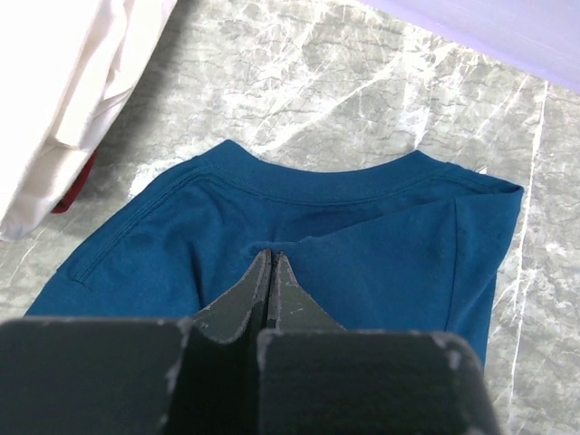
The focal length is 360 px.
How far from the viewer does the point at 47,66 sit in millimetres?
173

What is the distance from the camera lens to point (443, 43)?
272mm

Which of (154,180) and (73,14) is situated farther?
(154,180)

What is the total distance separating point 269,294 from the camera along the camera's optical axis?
102mm

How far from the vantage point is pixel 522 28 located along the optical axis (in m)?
0.242

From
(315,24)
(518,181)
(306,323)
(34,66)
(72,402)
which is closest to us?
(72,402)

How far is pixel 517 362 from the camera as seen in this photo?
0.283 m

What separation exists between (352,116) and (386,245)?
0.098 metres

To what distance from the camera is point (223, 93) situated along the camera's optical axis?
25.2cm

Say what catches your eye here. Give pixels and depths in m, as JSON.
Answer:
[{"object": "collar", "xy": [317, 186], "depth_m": 0.257}]

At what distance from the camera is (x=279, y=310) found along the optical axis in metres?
0.086

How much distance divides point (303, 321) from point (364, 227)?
171 millimetres

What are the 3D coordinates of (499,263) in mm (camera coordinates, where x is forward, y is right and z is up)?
(262, 157, -32)

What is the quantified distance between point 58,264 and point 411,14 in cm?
31.3

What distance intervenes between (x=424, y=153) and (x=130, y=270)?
230 millimetres

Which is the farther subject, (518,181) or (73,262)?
(518,181)

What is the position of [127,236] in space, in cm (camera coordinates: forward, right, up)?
(23.8, -10.8, -1.1)

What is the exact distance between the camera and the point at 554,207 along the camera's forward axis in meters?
0.285
